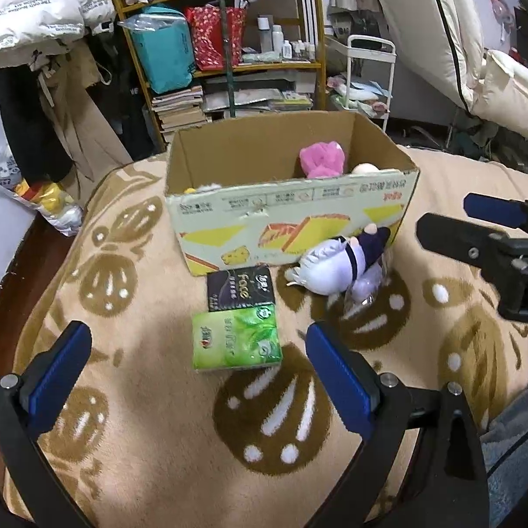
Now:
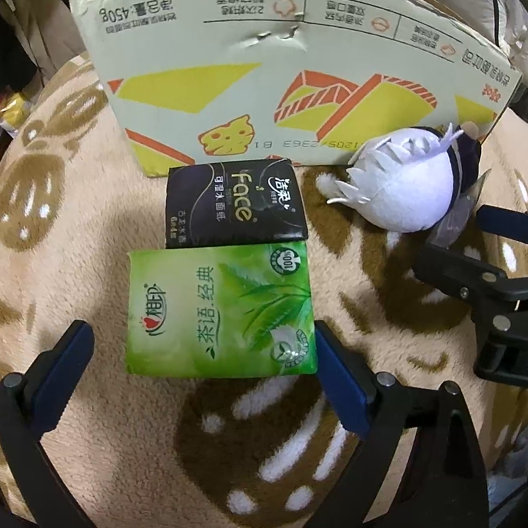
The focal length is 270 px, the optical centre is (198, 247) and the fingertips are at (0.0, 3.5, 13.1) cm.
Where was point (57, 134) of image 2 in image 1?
[124, 241]
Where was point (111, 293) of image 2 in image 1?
[176, 338]
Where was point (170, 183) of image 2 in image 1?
[208, 281]
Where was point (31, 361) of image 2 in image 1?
[118, 382]
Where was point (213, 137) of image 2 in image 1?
[228, 256]
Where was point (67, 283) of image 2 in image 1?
[147, 334]
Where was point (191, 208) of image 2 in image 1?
[219, 292]
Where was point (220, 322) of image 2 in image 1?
[236, 340]
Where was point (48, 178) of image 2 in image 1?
[122, 272]
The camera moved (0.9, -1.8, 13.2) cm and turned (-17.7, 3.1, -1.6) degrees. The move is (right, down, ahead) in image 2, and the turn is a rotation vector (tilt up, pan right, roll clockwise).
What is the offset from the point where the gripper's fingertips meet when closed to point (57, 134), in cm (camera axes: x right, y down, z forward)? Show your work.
Match in image 1: (124, 241)
Lens distortion: too large to triangulate
Depth: about 21.1 cm
Right of the camera: about -13.2 cm
Down from the camera: about -10.6 cm
Offset = (right, down, depth) - fingertips = (-13.2, -10.6, 21.1) - (0.0, 3.5, 13.1) = (-13.2, -14.1, 8.0) cm
Is that point where the fingertips would close? no
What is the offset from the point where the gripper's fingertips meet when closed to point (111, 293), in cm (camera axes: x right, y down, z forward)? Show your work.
Match in image 1: (176, 338)
Lens distortion: small
Without the rotation = (176, 338) rotated by (17.7, -3.1, 1.6) degrees = (161, 251)
Shift in x = 161 - 111 = 50 px
Pixels from centre = 161 - 198 = -37 px
Depth = (focal length * move right - pixels from centre * move ahead) / shift = (270 * 0.9 - (-37) * 13.2) / 50 = (243 - (-488.4)) / 50 = 731.4 / 50 = 14.6 cm
Right of the camera: about -4.9 cm
Down from the camera: about 2.6 cm
Offset = (right, down, depth) - fingertips = (-4.9, 2.6, 14.6) - (0.0, 3.5, 13.1) = (-4.9, -0.9, 1.5) cm
Is that point where the fingertips would close? no
